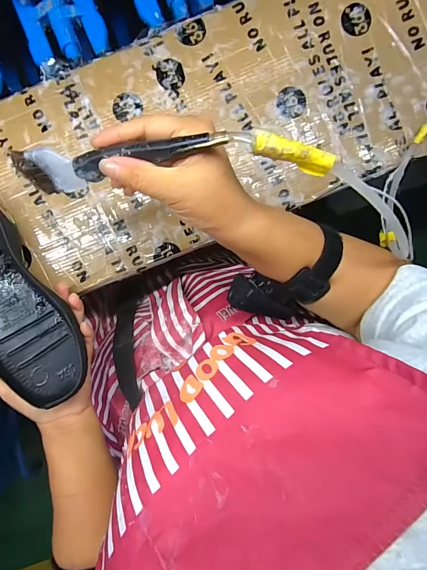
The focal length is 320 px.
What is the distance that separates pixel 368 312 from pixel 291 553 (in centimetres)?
20.0

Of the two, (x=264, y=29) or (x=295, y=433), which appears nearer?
(x=295, y=433)

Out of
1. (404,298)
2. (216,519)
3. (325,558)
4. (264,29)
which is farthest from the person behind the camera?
(264,29)

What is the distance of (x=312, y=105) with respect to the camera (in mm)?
373

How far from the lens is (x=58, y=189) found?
0.240 metres

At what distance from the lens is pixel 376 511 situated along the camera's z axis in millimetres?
153

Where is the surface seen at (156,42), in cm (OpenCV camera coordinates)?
(-6.5, -27.0, 35.0)

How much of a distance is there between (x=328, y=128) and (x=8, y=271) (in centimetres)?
38.6

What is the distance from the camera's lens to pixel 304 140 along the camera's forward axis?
0.374 m

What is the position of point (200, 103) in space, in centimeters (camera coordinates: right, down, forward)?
(-1.6, -20.4, 35.9)

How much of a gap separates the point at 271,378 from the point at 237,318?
15.8 cm

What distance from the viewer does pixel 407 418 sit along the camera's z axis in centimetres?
17.3

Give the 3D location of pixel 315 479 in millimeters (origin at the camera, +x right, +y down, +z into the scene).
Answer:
(51, 100, 170)

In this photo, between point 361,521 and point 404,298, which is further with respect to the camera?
point 404,298

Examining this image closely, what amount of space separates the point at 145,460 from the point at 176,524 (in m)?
0.044

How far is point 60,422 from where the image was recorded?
0.313 metres

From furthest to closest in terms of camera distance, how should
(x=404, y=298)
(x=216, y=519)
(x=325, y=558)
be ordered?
(x=404, y=298) > (x=216, y=519) > (x=325, y=558)

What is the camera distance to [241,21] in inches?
14.10

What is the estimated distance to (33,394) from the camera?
0.293 metres

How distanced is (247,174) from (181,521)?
1.070ft

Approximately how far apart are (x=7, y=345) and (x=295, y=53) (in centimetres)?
44.6

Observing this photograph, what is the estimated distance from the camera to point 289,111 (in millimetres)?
371

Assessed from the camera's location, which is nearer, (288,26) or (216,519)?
(216,519)
